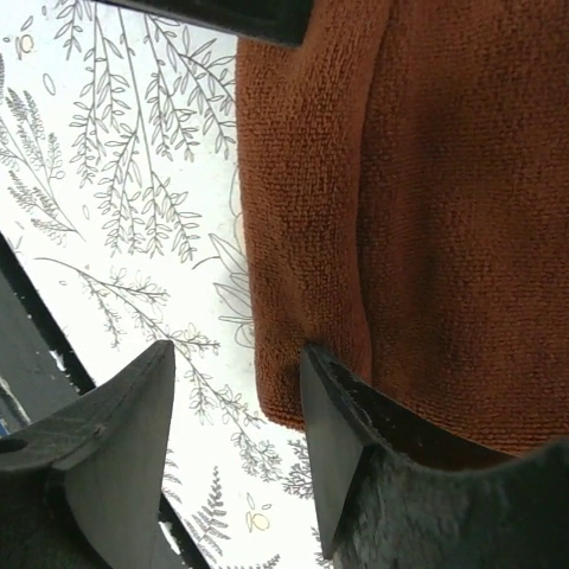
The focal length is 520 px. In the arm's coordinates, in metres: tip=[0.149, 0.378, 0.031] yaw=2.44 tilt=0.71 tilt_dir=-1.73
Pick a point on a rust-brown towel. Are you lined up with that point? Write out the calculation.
Rust-brown towel: pixel (487, 141)
Spot straight below the gripper: (248, 339)
Gap right in the picture ≈ 0.060 m
Gap up in the picture ≈ 0.058 m
Picture right, in the arm's axes = (cos(yaw), sin(yaw)) = (cos(2.44), sin(2.44)) = (-0.764, 0.645)
Picture up, in the arm's axes = (-sin(yaw), cos(yaw)) = (-0.645, -0.764)
Move = gap right · picture right + gap up · picture up = 0.060 · (-0.764, 0.645) + 0.058 · (-0.645, -0.764) = (-0.083, -0.006) m
New position = tip + move = (0.149, 0.378) + (-0.083, -0.006) = (0.066, 0.372) m
Distance to move = √((-0.083)² + (-0.006)²) = 0.083 m
Lined up (within 0.02 m)? 0.083 ≥ 0.02, so no
